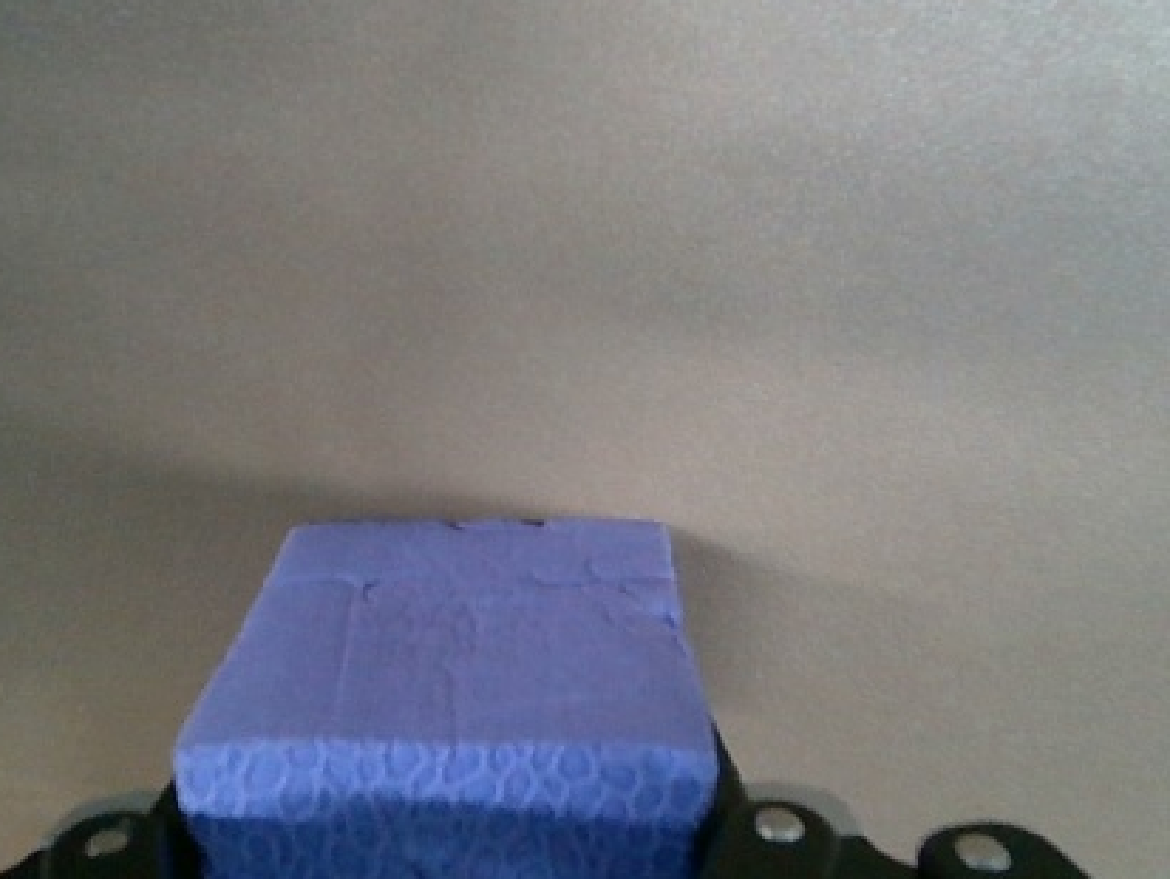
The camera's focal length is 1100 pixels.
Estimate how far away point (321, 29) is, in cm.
14.7
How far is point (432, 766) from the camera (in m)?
0.111
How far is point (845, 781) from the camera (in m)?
0.182
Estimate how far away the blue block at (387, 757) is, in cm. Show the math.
Actual size ≈ 5.5 cm
Edges: (177, 757), (715, 757)
Apparent size = 715 − 177 = 538 px
Distance = focal length × actual size ÷ apparent size = 1100 × 5.5 ÷ 538 = 11.2 cm
